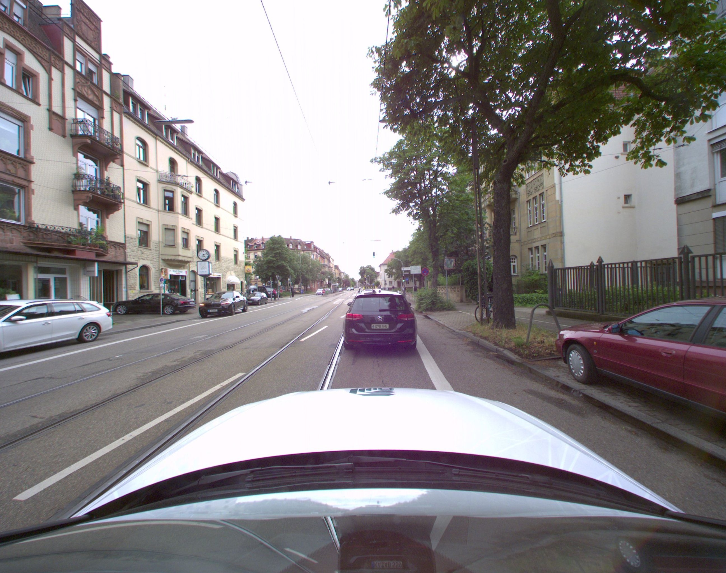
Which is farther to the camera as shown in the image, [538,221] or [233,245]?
[233,245]

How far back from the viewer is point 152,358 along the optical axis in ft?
21.1

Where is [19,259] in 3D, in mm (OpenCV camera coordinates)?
(-18044, -1292, 14060)

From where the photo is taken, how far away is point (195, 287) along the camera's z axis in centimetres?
2929

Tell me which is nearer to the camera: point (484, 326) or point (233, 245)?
point (484, 326)

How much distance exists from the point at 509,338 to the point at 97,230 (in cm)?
2593

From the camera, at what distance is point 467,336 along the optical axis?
27.7ft

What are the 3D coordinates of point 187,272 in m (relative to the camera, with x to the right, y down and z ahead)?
(-18.35, -1.23, 27.67)

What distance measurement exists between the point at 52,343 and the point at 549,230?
26.8m

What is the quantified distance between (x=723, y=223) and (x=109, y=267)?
3324 cm

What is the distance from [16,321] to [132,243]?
17012mm

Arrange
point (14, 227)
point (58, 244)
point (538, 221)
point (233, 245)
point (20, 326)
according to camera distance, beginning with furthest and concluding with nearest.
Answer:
point (233, 245) → point (538, 221) → point (58, 244) → point (14, 227) → point (20, 326)

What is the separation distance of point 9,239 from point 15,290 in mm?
6019

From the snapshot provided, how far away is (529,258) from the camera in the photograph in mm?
23042

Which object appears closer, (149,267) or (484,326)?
(484,326)

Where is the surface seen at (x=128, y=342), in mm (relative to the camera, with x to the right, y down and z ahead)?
(-7844, 1873, 8905)

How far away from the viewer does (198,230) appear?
2985cm

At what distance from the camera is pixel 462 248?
25640 millimetres

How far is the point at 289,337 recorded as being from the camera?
340 inches

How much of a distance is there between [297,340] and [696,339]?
25.0ft

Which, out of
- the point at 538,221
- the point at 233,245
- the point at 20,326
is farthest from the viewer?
the point at 233,245

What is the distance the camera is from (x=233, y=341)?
26.9 ft

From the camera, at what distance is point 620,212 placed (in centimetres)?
1969
